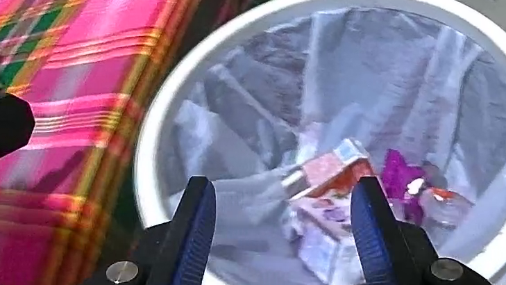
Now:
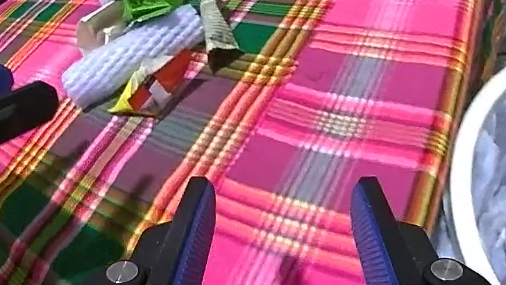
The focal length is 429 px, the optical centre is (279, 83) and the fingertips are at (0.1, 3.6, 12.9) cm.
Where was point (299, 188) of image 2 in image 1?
[12, 180]
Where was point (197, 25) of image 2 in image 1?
out of view
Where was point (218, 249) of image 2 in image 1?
out of view
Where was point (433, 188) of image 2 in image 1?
[101, 160]
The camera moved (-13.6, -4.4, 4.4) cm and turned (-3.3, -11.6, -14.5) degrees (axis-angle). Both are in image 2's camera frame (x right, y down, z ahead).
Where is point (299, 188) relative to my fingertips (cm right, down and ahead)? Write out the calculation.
Match in image 1: (12, 180)
Lens distortion: too large to triangulate
Estimated depth ~ 21.3 cm
Right of the camera = (x - centre x) * depth / focal length = (299 - 279) * 21.3 / 429 = 1.0 cm
Down from the camera = (y - centre y) * depth / focal length = (188 - 83) * 21.3 / 429 = 5.2 cm
From the fingertips = (right, down, depth) - fingertips = (1.0, 5.2, 21.3) - (0.1, 3.6, 12.9) = (0.9, 1.6, 8.4) cm
Would the fingertips close on that exact spot? no
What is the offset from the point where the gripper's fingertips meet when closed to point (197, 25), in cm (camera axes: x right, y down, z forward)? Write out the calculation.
Match in image 1: out of view, so can't triangulate
Estimated depth ~ 31.2 cm
Right of the camera ~ -6.1 cm
Down from the camera ~ -4.3 cm
From the fingertips = (right, down, depth) - fingertips = (-6.1, -4.3, 31.2) - (0.1, 3.6, 12.9) = (-6.2, -7.9, 18.3) cm
Would the fingertips close on that exact spot? no
